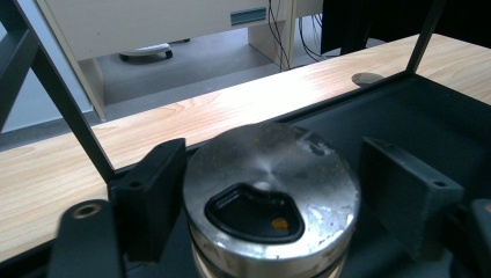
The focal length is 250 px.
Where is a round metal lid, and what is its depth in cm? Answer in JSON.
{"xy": [269, 196], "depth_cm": 7.3}
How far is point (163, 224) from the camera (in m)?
0.078
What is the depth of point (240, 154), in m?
0.086
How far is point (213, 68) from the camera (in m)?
1.863
